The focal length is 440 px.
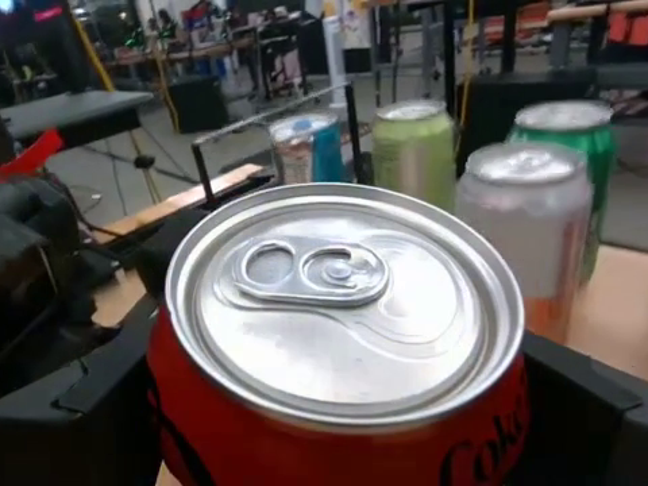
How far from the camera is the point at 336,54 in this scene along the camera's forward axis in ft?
14.803

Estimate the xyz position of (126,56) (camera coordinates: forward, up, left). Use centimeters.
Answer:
(450.4, 201.8, 213.5)

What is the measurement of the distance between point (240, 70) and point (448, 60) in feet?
8.665

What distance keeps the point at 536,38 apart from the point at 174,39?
356.6 centimetres

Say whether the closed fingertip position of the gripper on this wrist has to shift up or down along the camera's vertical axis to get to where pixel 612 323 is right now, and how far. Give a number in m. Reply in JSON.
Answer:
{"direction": "down", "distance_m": 0.034}

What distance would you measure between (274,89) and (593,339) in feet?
16.406

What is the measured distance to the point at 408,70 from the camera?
4627 millimetres

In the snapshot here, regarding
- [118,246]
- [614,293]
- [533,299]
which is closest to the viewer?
[533,299]

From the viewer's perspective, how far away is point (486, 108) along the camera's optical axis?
2.198 metres

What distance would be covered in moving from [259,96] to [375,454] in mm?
5188

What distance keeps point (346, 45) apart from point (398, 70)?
0.642 m

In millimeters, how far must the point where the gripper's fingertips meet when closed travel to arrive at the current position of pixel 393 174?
274

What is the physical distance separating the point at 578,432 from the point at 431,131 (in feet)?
0.996

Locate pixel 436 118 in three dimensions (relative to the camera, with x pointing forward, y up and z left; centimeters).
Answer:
(34.8, 9.7, -8.7)

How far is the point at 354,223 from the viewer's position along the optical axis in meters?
0.086

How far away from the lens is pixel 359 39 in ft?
15.067

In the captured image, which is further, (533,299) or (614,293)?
(614,293)

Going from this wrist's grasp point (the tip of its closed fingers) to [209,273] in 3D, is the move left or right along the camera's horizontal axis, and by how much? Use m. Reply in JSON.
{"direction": "left", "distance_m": 0.021}

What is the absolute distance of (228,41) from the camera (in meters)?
4.639

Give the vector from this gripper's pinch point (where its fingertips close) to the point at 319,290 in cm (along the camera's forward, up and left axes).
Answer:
(-3.7, 1.1, 0.2)

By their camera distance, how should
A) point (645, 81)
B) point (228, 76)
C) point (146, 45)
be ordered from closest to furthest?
1. point (645, 81)
2. point (146, 45)
3. point (228, 76)

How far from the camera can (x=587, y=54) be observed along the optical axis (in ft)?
7.979

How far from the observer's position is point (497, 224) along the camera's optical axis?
231mm

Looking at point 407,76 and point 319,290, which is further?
point 407,76

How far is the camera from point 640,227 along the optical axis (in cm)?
192.4

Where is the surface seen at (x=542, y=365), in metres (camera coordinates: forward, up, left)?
(0.076, -0.021, -0.036)

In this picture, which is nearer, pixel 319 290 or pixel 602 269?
pixel 319 290
